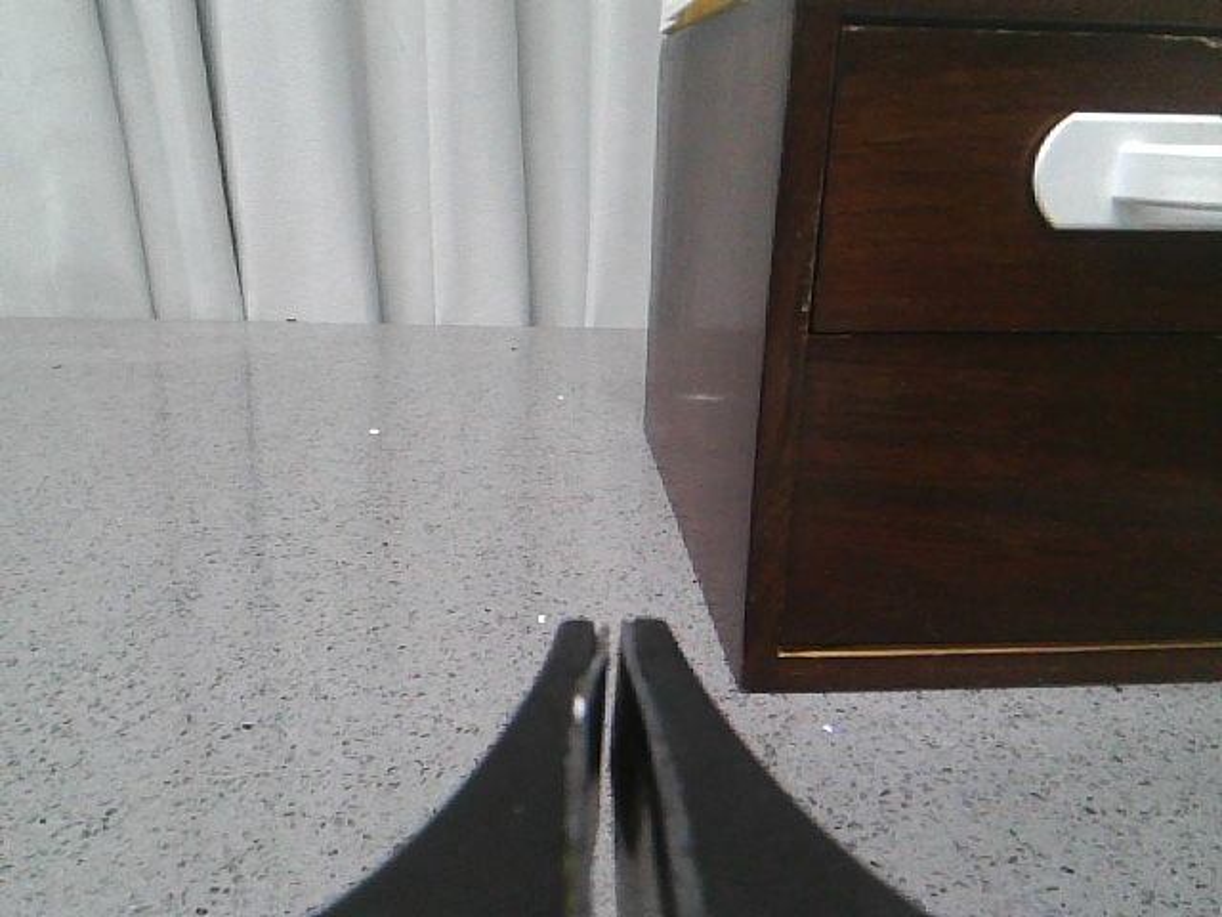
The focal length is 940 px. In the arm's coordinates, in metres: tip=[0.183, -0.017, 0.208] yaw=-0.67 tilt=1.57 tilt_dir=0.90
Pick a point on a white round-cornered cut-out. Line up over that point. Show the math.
White round-cornered cut-out: at (1131, 170)
Spot straight below the gripper: below the image
Error right in the image ~ 0.136 m
Error up in the image ~ 0.156 m
Image right, in the arm's axes = (cos(yaw), sin(yaw)) = (cos(-0.67), sin(-0.67)) = (0.784, -0.621)
Image up, in the arm's axes = (-sin(yaw), cos(yaw)) = (0.621, 0.784)
Move = error right * image right + error up * image up = 0.136 * (0.784, -0.621) + 0.156 * (0.621, 0.784) = (0.204, 0.038) m
Target = tip + move = (0.183, -0.017) + (0.204, 0.038) = (0.387, 0.021) m
Length of the move = sqrt(0.204**2 + 0.038**2) = 0.208 m
Lined up before moving (within 0.02 m)? 0.208 >= 0.02, so no
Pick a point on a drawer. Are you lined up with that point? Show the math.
Drawer: at (946, 182)
Spot straight below the gripper: below the image
Error right in the image ~ 0.091 m
Error up in the image ~ 0.162 m
Image right, in the arm's axes = (cos(yaw), sin(yaw)) = (cos(-0.67), sin(-0.67)) = (0.784, -0.621)
Image up, in the arm's axes = (-sin(yaw), cos(yaw)) = (0.621, 0.784)
Move = error right * image right + error up * image up = 0.091 * (0.784, -0.621) + 0.162 * (0.621, 0.784) = (0.172, 0.070) m
Target = tip + move = (0.183, -0.017) + (0.172, 0.070) = (0.355, 0.053) m
Length of the move = sqrt(0.172**2 + 0.070**2) = 0.186 m
Lined up (within 0.02 m)? 0.186 >= 0.02, so no
